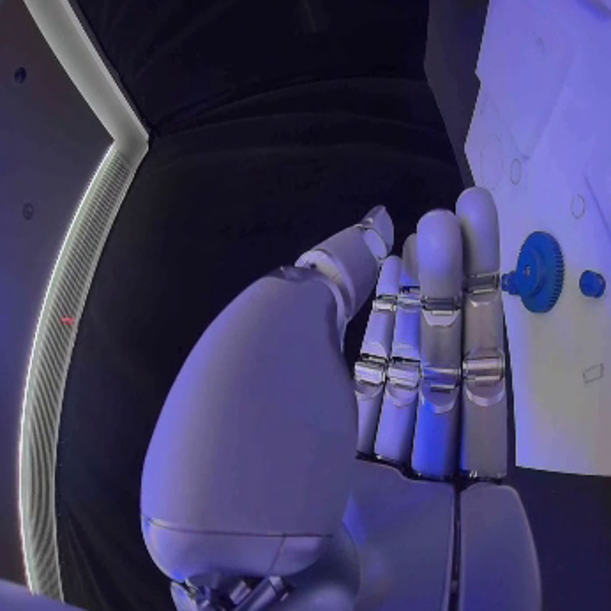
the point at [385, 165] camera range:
72 centimetres
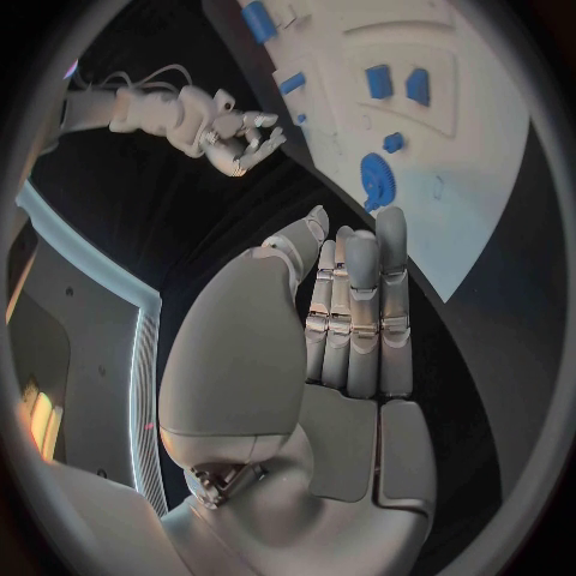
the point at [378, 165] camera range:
17 centimetres
